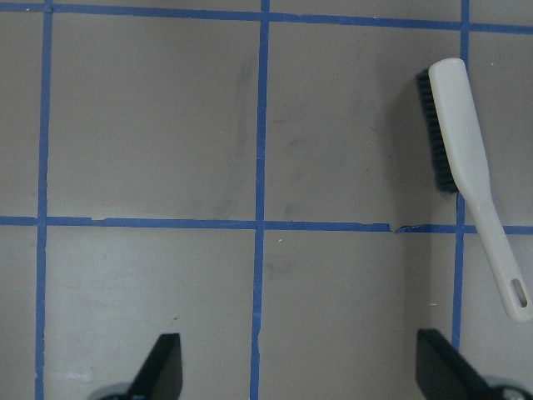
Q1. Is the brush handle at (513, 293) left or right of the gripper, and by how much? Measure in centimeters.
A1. right 22.2 centimeters

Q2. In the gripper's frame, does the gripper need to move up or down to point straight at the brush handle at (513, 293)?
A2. down

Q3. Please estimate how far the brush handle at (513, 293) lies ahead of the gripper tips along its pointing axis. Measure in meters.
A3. 0.207 meters

